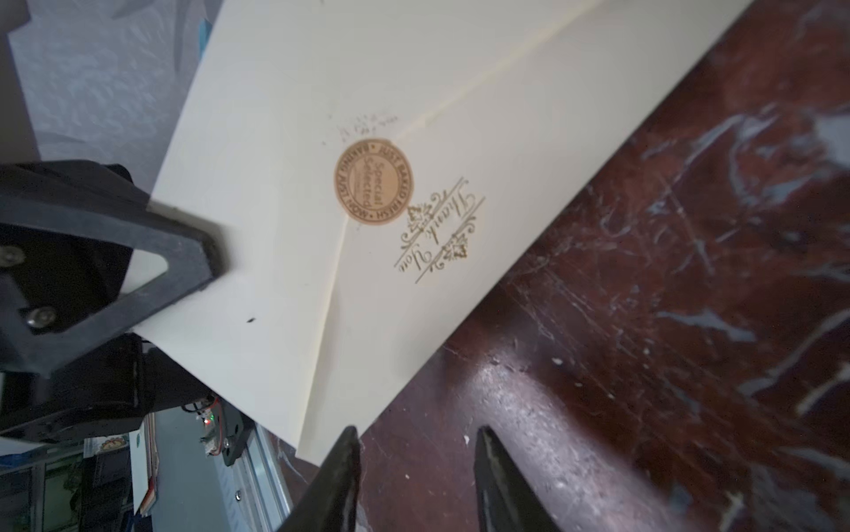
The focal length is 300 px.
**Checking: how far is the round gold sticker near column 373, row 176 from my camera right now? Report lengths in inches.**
I'd say 3.6 in.

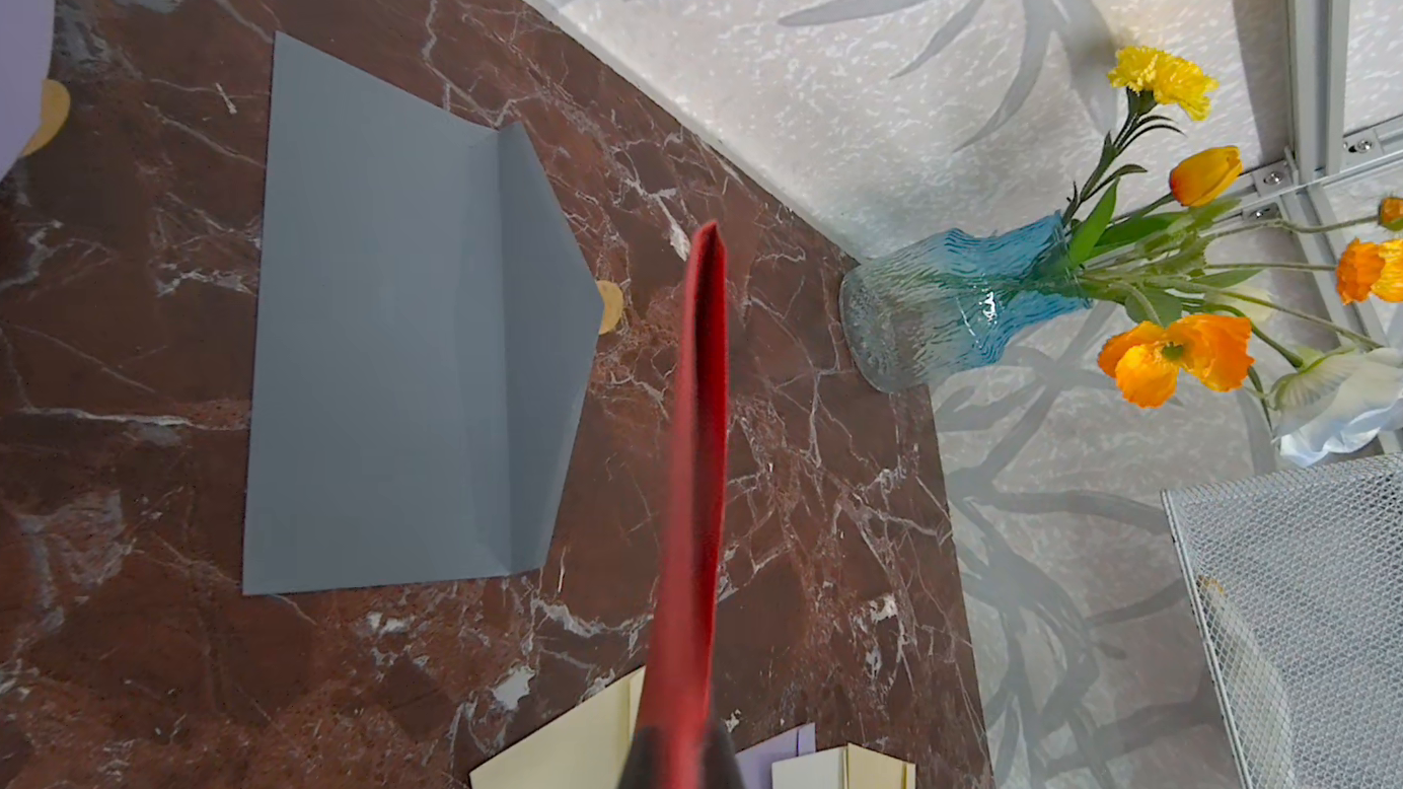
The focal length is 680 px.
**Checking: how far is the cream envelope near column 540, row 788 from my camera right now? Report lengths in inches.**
I'd say 11.8 in.

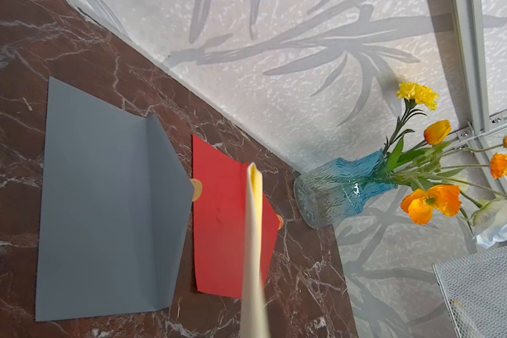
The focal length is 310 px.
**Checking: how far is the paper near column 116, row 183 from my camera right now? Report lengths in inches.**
I'd say 13.0 in.

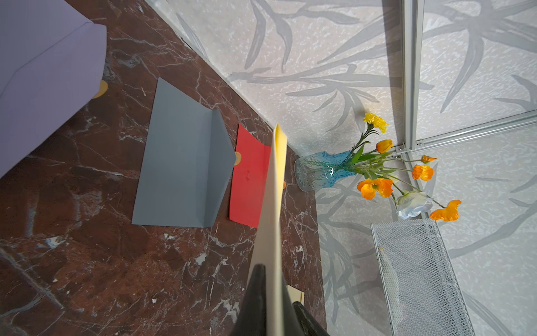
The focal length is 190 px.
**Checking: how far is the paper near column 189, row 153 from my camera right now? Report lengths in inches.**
I'd say 13.0 in.

